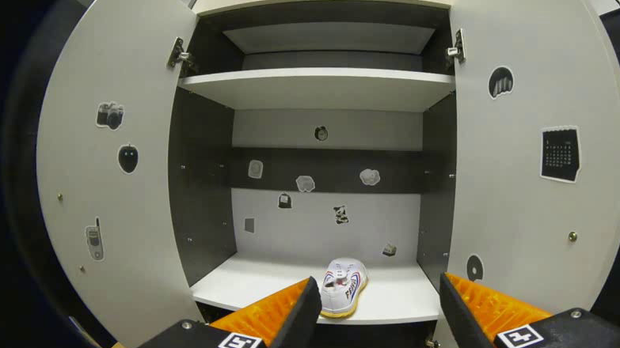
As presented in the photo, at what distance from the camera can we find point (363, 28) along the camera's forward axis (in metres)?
0.542

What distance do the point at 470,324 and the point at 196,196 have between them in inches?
25.60

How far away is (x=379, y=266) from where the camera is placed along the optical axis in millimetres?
687

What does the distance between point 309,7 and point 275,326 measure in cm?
59.5

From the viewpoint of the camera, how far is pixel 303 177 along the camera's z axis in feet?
2.438

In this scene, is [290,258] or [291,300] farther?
[290,258]

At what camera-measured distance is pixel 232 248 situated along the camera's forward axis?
775mm

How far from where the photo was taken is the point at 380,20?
0.467 metres

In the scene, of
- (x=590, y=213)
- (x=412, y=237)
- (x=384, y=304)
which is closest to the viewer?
(x=590, y=213)

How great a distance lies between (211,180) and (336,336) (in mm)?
597

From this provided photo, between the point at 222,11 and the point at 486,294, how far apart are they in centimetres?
69.2

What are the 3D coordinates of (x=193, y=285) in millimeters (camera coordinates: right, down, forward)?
(-312, 312, 541)

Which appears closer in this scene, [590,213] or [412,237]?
[590,213]

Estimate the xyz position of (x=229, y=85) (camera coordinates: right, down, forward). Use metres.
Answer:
(-0.185, -0.211, 0.507)

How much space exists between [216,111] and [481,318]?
0.727 metres

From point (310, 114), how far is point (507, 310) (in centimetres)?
70.2

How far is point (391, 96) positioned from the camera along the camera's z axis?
0.526 m

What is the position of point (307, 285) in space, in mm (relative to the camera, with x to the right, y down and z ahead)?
(-5, 81, 150)

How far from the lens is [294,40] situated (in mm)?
636

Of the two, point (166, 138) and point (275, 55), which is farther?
point (275, 55)

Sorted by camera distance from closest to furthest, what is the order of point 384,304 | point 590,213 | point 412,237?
point 590,213
point 384,304
point 412,237

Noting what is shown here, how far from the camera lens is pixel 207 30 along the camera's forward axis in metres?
0.529

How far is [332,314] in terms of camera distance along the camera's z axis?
0.434m
